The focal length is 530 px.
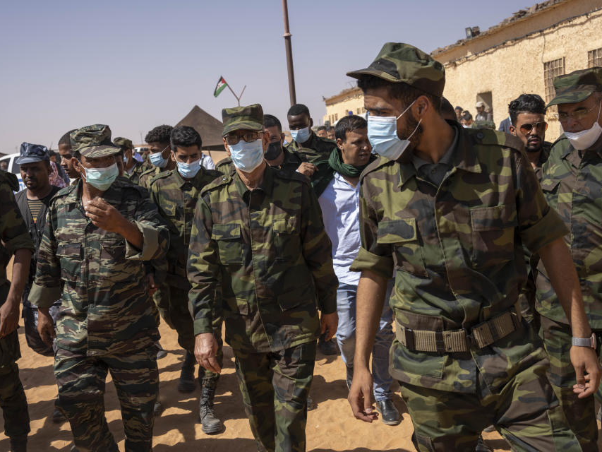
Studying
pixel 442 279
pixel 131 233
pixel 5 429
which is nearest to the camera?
pixel 442 279

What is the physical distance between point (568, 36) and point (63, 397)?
14.8 metres

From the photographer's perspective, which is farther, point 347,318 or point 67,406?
point 347,318

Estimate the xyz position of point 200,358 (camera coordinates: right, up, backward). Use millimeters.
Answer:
(-616, -813, -3250)

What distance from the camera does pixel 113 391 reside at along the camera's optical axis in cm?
599

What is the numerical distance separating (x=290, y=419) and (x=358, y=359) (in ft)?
3.38

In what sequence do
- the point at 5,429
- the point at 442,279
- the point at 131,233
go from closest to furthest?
1. the point at 442,279
2. the point at 131,233
3. the point at 5,429

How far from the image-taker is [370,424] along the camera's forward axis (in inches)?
184

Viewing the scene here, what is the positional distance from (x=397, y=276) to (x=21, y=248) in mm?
3006

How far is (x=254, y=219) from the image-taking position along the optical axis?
3366 mm

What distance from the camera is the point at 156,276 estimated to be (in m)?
3.79

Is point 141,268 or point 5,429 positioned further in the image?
point 5,429

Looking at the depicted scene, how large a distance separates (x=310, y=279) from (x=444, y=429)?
140 centimetres

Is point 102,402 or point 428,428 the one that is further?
point 102,402

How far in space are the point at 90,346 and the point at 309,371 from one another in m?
1.42

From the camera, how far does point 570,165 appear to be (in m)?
3.57

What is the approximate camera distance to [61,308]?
357cm

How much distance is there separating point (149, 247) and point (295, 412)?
1356 millimetres

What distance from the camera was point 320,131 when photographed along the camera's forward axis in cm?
1634

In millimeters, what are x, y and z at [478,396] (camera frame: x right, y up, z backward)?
(739, -711, -2230)

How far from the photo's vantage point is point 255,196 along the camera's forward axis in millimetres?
3399

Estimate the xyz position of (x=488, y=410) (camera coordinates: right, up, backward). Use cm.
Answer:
(79, -78, -227)

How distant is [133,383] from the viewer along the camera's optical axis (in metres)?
3.54
